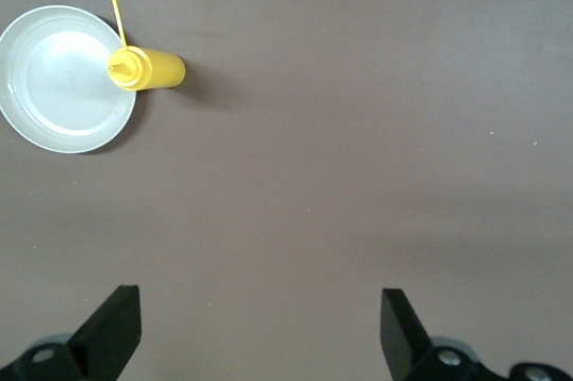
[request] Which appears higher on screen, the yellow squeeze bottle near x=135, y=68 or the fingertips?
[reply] The yellow squeeze bottle near x=135, y=68.
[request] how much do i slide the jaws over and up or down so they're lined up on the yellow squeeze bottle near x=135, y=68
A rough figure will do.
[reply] Left 147 mm and up 110 mm.
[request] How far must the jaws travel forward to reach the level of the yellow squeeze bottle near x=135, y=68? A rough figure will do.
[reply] 276 mm.
